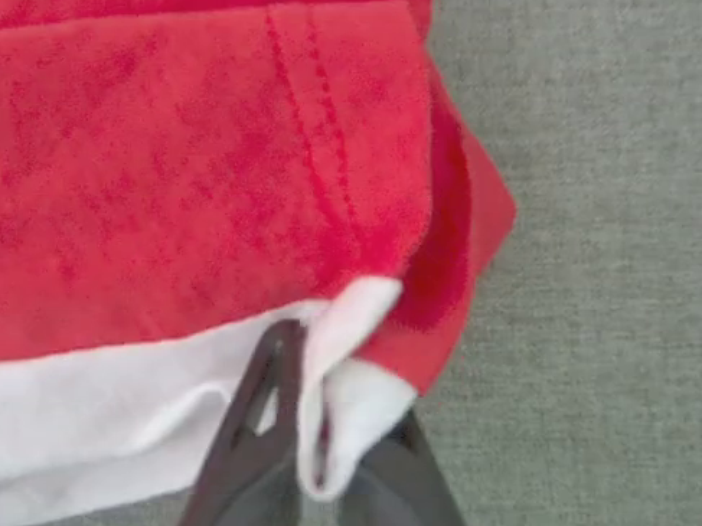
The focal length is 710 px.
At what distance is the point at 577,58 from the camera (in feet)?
0.47

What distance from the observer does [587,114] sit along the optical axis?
142 mm

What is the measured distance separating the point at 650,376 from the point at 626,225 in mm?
29

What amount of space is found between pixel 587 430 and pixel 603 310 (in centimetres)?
2.3

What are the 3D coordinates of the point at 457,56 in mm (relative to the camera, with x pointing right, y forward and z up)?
(21, 146, 41)

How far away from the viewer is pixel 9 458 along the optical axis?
12.0cm

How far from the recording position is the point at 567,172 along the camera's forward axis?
0.460ft

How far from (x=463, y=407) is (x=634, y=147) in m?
0.06

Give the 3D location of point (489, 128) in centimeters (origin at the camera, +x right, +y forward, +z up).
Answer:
(2.7, 14.2, 2.6)

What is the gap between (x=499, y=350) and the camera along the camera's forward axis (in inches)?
5.31

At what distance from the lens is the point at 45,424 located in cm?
11.7

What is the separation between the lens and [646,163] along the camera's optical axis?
0.458 ft

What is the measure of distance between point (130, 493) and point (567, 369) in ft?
0.28

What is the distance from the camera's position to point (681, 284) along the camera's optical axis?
135mm

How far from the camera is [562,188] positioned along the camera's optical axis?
14.0 cm

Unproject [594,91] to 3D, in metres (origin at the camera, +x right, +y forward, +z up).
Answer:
(0.048, 0.143, 0.034)
